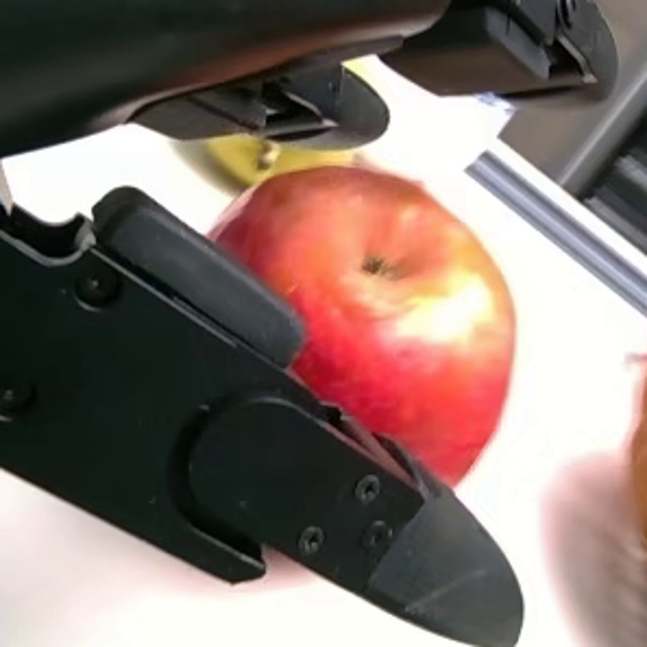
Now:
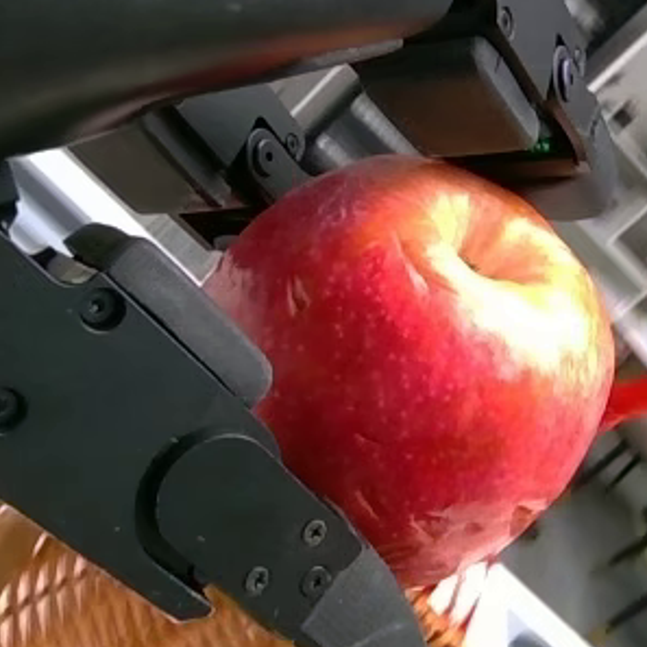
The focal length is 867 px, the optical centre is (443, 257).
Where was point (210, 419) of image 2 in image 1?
on the gripper
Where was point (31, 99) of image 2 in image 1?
on the gripper
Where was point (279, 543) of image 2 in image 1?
on the gripper
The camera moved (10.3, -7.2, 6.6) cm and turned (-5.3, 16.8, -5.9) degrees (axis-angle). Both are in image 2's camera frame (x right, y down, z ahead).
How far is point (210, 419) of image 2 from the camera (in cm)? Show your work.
In image 1: it moves with the camera, so can't triangulate
Estimated depth: about 9.5 cm
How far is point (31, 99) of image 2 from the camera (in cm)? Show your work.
In image 1: it moves with the camera, so can't triangulate
Estimated depth: about 6.8 cm
